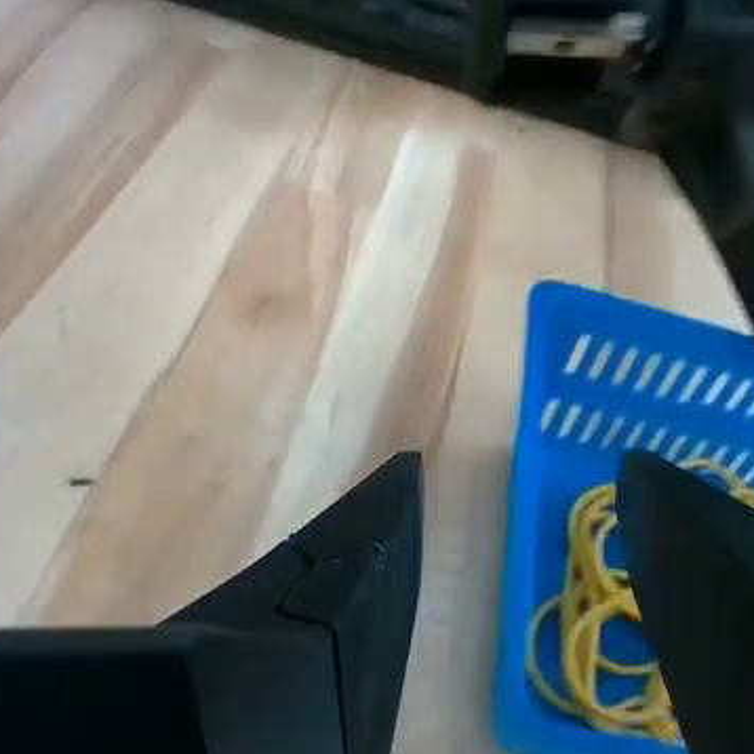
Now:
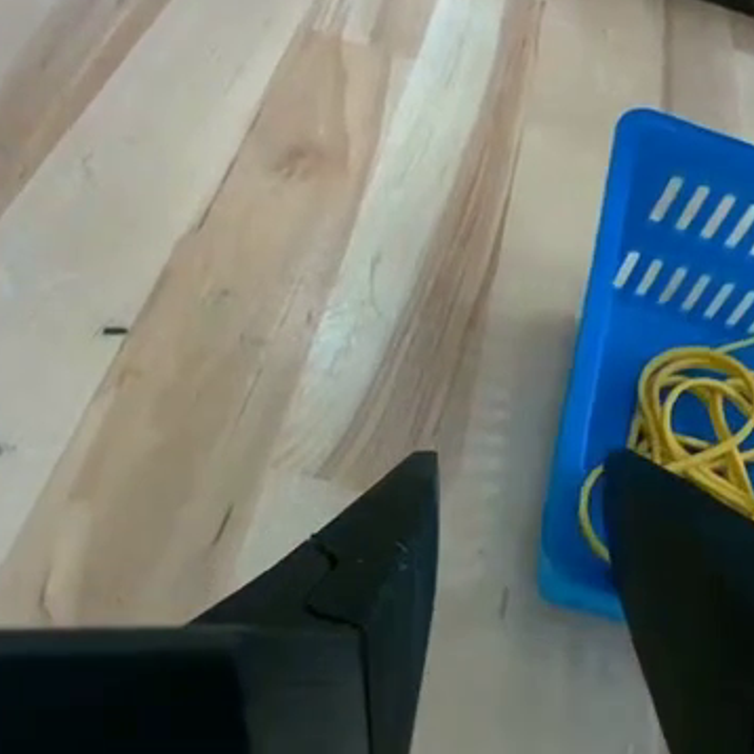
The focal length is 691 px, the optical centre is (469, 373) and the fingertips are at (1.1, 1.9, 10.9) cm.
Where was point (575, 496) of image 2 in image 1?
[522, 638]
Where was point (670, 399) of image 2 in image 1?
[601, 534]
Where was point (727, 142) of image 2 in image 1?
[634, 307]
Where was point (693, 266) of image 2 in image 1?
[609, 409]
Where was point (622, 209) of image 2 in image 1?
[540, 364]
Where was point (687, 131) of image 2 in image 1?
[595, 299]
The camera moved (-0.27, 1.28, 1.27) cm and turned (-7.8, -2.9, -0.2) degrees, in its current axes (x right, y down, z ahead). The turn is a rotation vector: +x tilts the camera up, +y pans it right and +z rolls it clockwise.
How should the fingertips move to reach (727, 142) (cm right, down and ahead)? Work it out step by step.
Match in image 1: (634, 307)
Lens distortion: small
Without the rotation = (634, 307) rotated by (7.8, 2.9, 0.2) degrees = (676, 209)
Disparity in y = 209 − 142 = 67 px
Pixels from centre = 209 − 373 = -164 px
Depth = (focal length × move down − pixels from centre × move ahead) ÷ disparity = (691 × 1.28 − (-164) × 1.27) ÷ 67 = (884.48 − (-208.28)) ÷ 67 = 1092.76 ÷ 67 = 16.3 cm
Right of the camera = (x − centre x) × depth ÷ focal length = (727 − 469) × 16.3 ÷ 691 = 6.1 cm
Down from the camera = (y − centre y) × depth ÷ focal length = (142 − 373) × 16.3 ÷ 691 = -5.4 cm
From the fingertips = (right, down, depth) − fingertips = (6.1, -5.4, 16.3) − (1.1, 1.9, 10.9) = (5.0, -7.3, 5.4) cm
Would closing now pinch that exact spot? no
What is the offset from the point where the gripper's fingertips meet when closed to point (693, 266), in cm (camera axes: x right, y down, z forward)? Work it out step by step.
Match in image 1: (609, 409)
Lens distortion: small
Without the rotation = (609, 409) rotated by (7.8, 2.9, 0.2) degrees = (646, 315)
Disparity in y = 315 − 266 = 49 px
Pixels from centre = 315 − 373 = -58 px
Depth = (focal length × move down − pixels from centre × move ahead) ÷ disparity = (691 × 1.28 − (-58) × 1.27) ÷ 49 = (884.48 − (-73.66)) ÷ 49 = 958.14 ÷ 49 = 19.6 cm
Right of the camera = (x − centre x) × depth ÷ focal length = (693 − 469) × 19.6 ÷ 691 = 6.4 cm
Down from the camera = (y − centre y) × depth ÷ focal length = (266 − 373) × 19.6 ÷ 691 = -3.0 cm
From the fingertips = (right, down, depth) − fingertips = (6.4, -3.0, 19.6) − (1.1, 1.9, 10.9) = (5.3, -4.9, 8.7) cm
Would closing now pinch that exact spot? no
